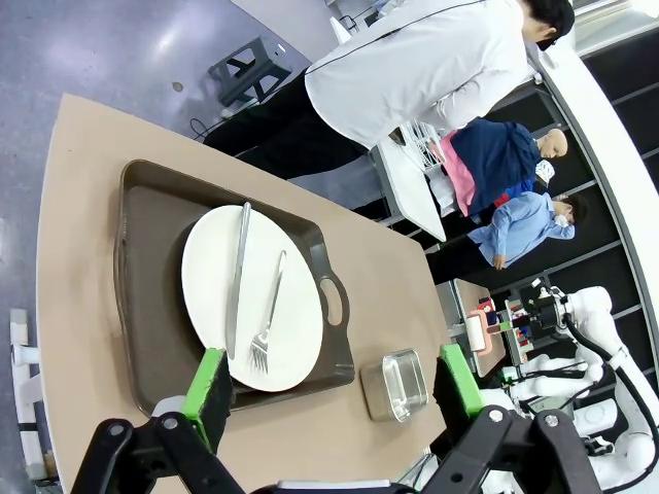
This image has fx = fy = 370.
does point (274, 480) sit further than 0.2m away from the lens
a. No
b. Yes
b
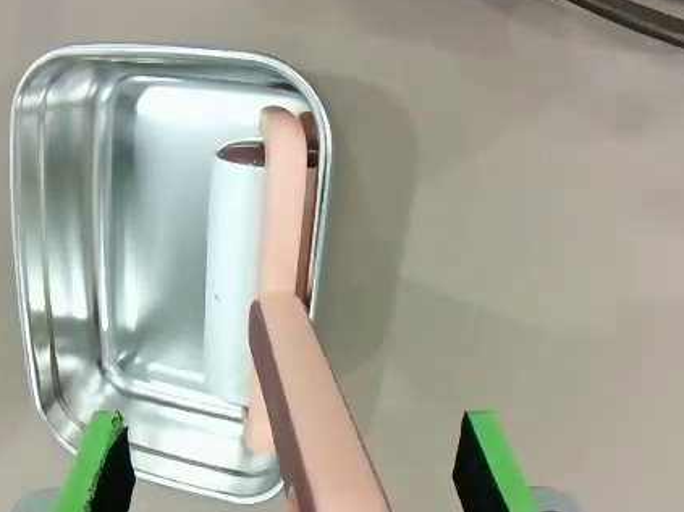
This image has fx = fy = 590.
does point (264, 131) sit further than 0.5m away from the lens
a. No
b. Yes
a
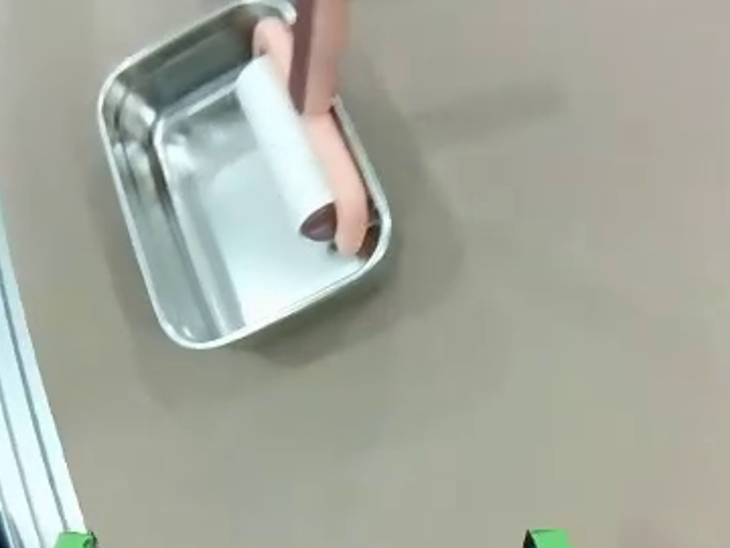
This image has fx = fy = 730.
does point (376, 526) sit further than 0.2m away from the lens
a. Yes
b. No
a
